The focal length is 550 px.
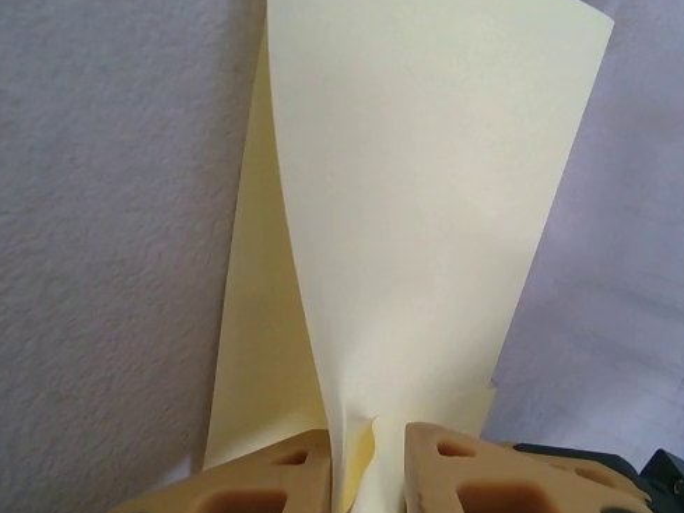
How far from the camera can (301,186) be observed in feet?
0.300

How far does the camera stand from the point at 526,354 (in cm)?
18.2

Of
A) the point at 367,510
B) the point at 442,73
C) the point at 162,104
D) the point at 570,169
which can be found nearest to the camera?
the point at 162,104

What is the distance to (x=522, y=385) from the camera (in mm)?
189

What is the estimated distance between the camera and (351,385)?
11.7 centimetres

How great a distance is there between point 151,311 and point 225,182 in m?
0.022

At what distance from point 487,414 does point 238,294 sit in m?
0.115

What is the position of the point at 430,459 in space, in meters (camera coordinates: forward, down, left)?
(0.077, 0.029, -0.012)

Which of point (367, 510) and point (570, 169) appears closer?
point (367, 510)

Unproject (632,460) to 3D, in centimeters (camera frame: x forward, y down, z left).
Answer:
(39.1, 15.0, -21.4)

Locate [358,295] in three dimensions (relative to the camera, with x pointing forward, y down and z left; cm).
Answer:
(11.0, 0.8, -0.3)

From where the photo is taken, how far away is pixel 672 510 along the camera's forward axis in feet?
0.491

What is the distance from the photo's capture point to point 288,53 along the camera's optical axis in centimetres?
8.2

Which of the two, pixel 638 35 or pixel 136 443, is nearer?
pixel 136 443

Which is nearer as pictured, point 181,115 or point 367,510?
point 181,115

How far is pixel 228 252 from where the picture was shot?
86mm

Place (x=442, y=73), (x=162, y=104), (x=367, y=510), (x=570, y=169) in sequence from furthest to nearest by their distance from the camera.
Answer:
(x=570, y=169), (x=367, y=510), (x=442, y=73), (x=162, y=104)

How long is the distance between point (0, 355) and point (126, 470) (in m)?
0.029

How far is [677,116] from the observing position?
0.716ft

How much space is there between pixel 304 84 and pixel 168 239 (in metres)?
0.032

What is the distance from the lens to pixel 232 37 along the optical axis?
75 mm

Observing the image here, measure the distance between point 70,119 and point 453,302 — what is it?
0.098 meters

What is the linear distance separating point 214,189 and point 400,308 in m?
0.056
